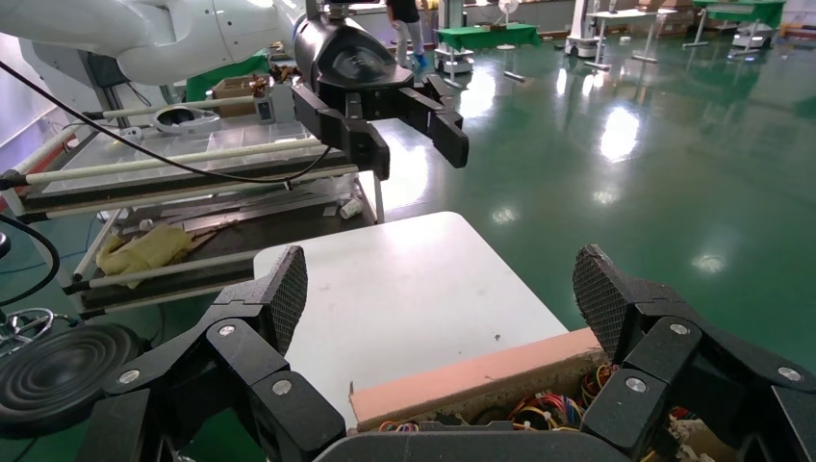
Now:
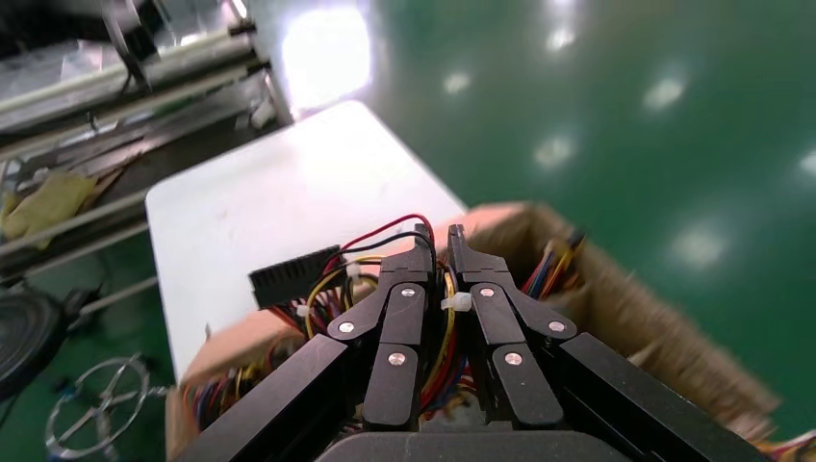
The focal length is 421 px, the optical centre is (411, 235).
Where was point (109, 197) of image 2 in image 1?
[198, 255]
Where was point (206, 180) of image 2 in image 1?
[311, 254]
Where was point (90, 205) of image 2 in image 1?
[181, 259]
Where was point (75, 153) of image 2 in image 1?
[178, 211]
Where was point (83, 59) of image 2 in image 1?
[224, 136]
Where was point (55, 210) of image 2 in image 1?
[153, 256]
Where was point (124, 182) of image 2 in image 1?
[214, 244]
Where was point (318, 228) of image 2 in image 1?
[417, 318]
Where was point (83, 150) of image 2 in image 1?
[184, 210]
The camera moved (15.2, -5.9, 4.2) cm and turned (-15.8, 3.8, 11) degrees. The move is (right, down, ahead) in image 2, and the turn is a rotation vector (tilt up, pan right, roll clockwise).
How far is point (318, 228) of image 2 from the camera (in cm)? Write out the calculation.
Match in image 1: (417, 318)
Lens distortion: small
Corrected for the turn = (417, 318) rotated by (15.8, -3.8, -11) degrees = (394, 202)
Disparity in x = 394 - 318 = 76 px
Pixels from centre = 394 - 411 = -17 px
Depth = (focal length * move right - pixels from centre * move ahead) / disparity = (421 * 15.2 - (-17) * 4.2) / 76 = (6399.2 - (-71.4)) / 76 = 6470.6 / 76 = 85.1 cm
